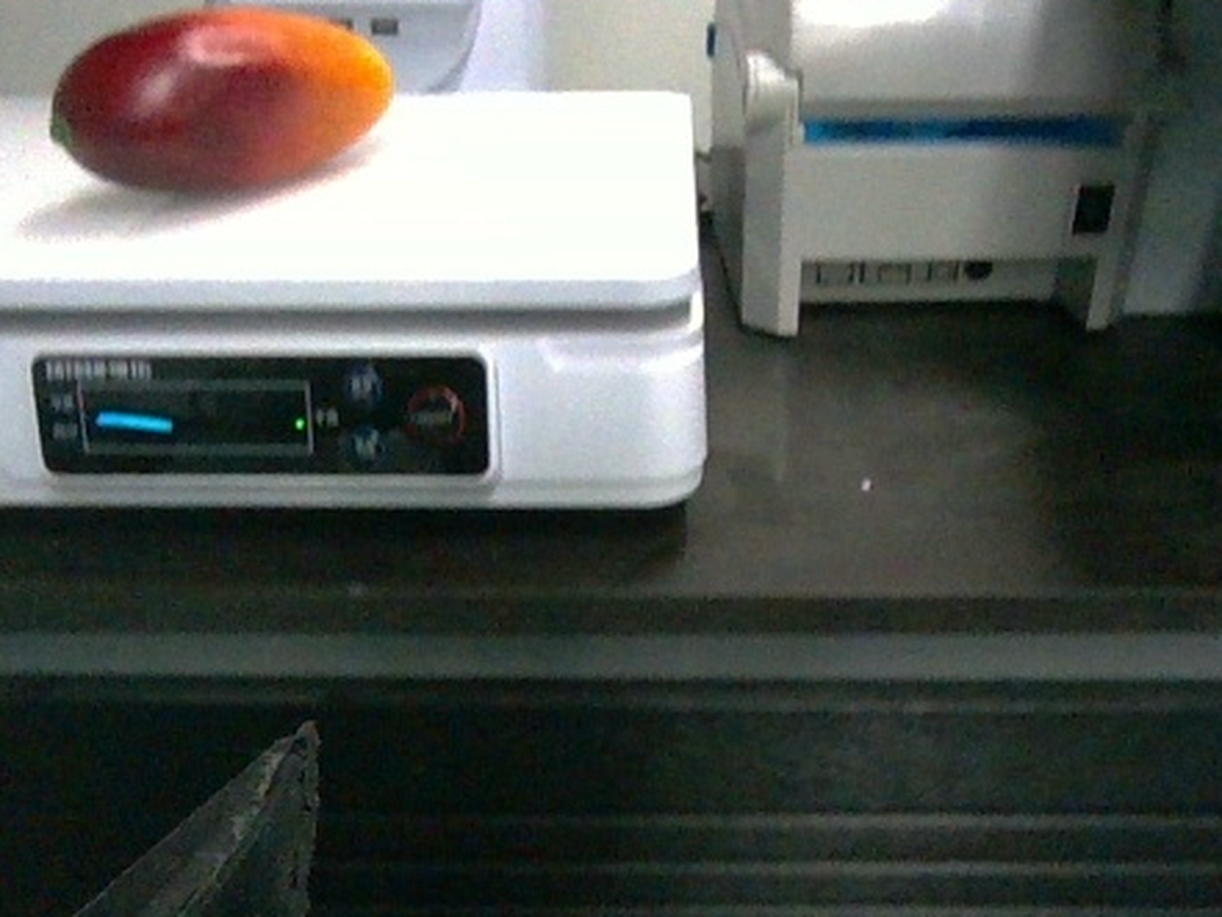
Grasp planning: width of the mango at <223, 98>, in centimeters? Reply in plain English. The estimated width of the mango at <223, 98> is 6.0 cm.
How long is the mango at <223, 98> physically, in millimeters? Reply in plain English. Based on the photo, the length of the mango at <223, 98> is estimated at 115 mm.
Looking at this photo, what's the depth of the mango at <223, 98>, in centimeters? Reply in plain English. Relative to the camera, the mango at <223, 98> sits at a depth of 35.5 cm.
